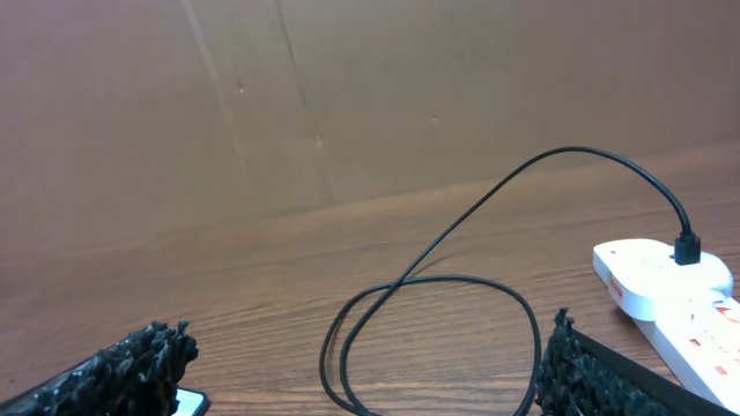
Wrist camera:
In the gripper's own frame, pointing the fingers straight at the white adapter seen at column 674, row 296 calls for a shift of 210 mm to the right and 91 mm down.
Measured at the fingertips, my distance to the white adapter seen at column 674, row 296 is 266 mm.
